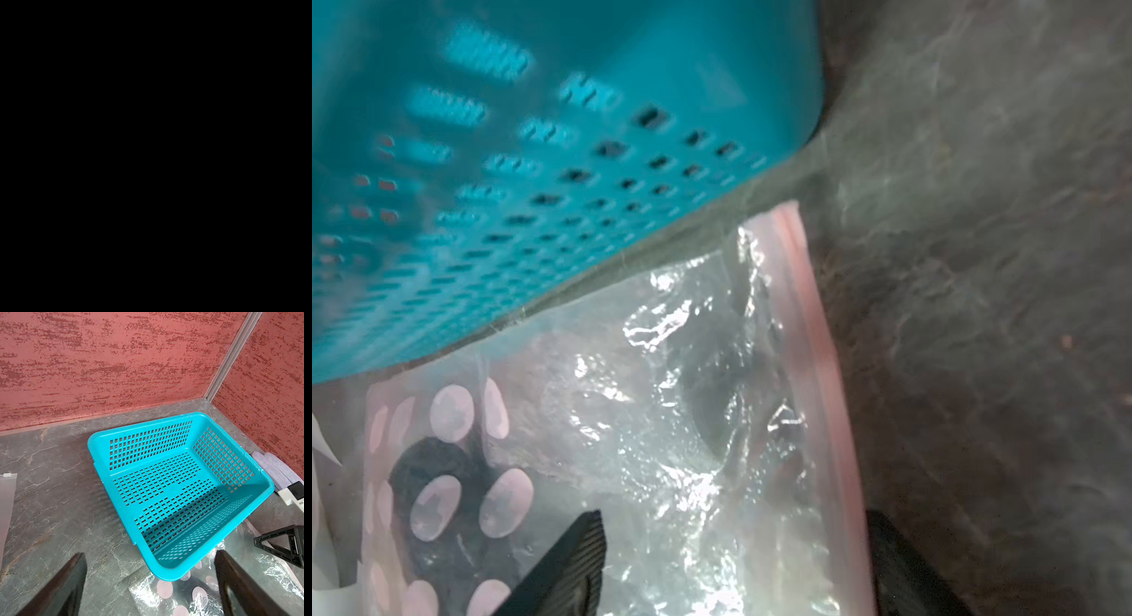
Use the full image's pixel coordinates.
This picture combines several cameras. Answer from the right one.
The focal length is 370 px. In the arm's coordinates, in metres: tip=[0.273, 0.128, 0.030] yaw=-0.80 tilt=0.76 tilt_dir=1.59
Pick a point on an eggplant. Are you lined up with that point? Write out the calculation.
Eggplant: pixel (434, 455)
Spot straight below the gripper: (772, 506)
Error right in the image: about -0.192 m
Error up in the image: about -0.014 m, ignoring height (the point only appears above the landing spot because of the viewpoint)
Image right, in the arm's axes = (cos(yaw), sin(yaw)) = (cos(-0.80), sin(-0.80)) = (0.697, -0.717)
Image up, in the arm's axes = (-sin(yaw), cos(yaw)) = (0.717, 0.697)
Move = error right * image right + error up * image up = -0.192 * (0.697, -0.717) + (-0.014) * (0.717, 0.697) = (-0.144, 0.128) m
New position = tip + move = (0.273, 0.128) + (-0.144, 0.128) = (0.129, 0.256) m
Length of the move = sqrt((-0.144)^2 + 0.128^2) = 0.193 m
Lined up (within 0.02 m)? 0.193 >= 0.02, so no
